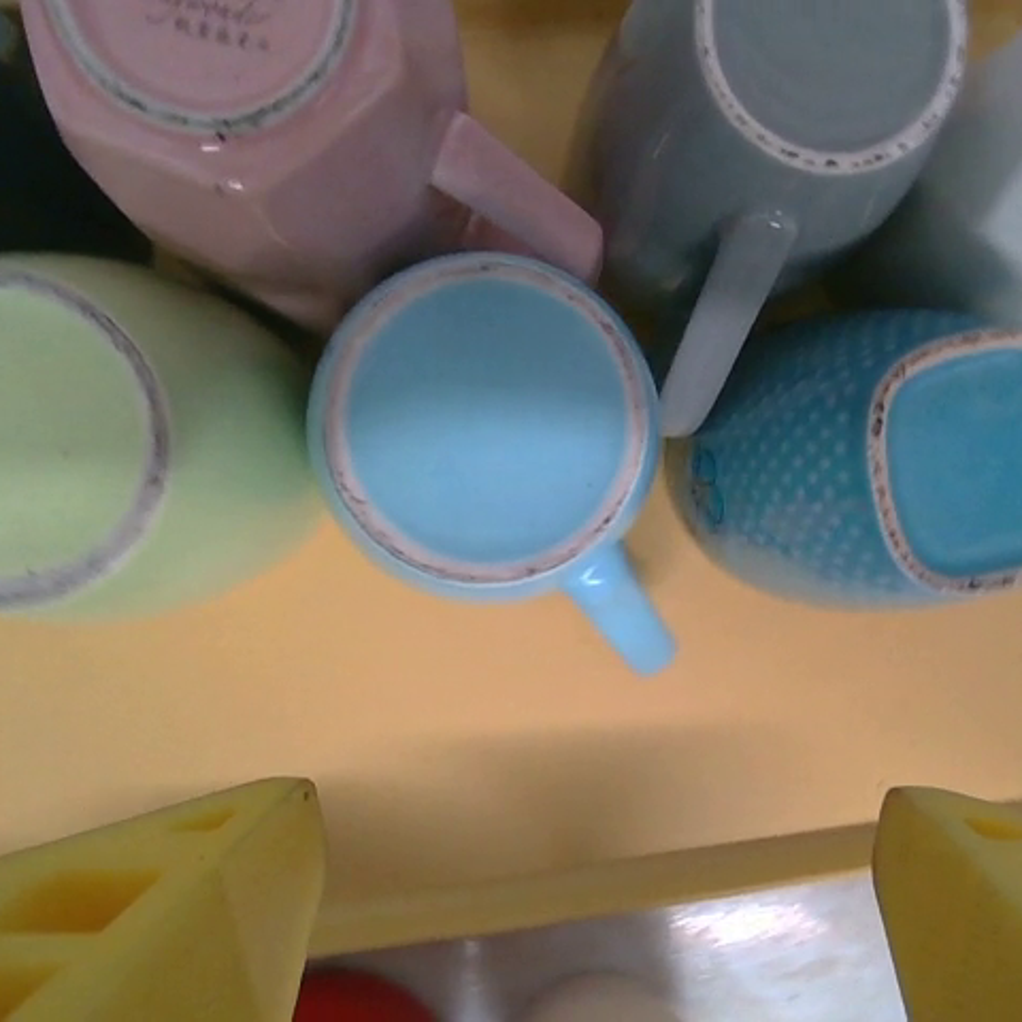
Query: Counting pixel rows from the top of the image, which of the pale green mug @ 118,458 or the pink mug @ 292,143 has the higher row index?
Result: the pale green mug
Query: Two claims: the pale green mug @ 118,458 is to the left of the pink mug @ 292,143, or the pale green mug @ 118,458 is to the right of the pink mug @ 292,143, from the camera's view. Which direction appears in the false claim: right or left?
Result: right
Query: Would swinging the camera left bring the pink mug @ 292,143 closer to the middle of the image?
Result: yes
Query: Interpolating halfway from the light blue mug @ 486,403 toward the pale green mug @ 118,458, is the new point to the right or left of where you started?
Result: left
